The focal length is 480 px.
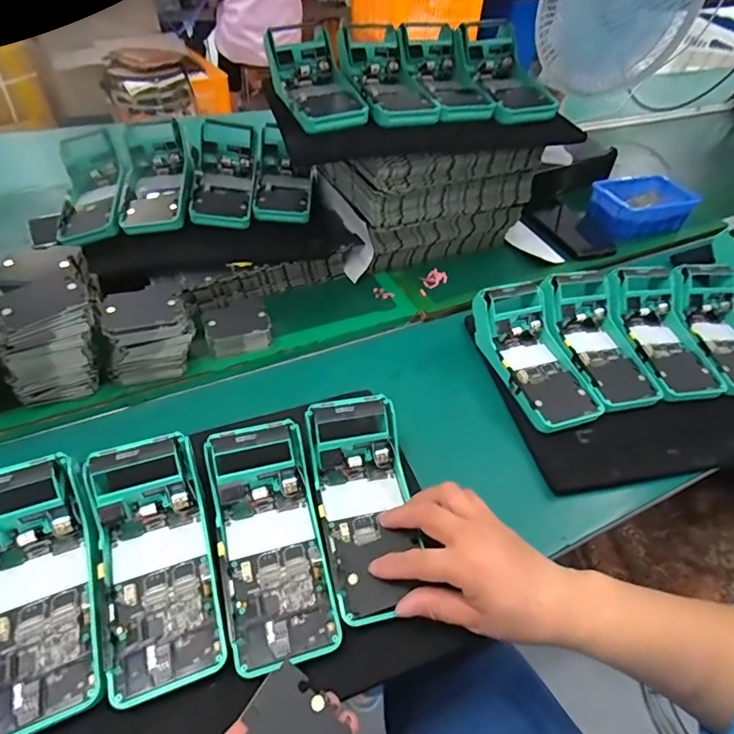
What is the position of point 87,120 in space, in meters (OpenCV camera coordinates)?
(-1.364, -1.205, 2.325)

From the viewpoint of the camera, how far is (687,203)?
0.714 m

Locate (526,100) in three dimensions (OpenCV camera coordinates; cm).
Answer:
(20.2, -33.8, 60.5)

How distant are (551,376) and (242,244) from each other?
0.400 meters

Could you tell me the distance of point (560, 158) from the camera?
78.3 cm

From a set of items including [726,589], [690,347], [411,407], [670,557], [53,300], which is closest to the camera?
[53,300]

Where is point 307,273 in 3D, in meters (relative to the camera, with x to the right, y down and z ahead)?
(-0.076, -0.120, 0.608)

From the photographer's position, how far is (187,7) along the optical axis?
7.046 ft

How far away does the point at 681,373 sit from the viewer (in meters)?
0.534

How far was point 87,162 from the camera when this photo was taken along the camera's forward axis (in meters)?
0.625

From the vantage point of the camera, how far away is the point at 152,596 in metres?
0.343

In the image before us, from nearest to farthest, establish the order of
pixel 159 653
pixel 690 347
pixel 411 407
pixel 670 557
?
pixel 159 653, pixel 411 407, pixel 690 347, pixel 670 557

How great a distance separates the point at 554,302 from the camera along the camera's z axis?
550 millimetres

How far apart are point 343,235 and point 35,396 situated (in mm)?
384

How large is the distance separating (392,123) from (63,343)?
0.395 m

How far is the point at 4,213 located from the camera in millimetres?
678

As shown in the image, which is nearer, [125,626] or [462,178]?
[125,626]

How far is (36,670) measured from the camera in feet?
1.011

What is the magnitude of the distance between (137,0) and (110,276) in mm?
2220

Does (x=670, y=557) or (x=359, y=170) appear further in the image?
(x=670, y=557)

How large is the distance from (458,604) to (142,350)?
345mm

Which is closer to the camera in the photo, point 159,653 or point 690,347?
point 159,653

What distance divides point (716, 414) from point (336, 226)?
49.4 cm
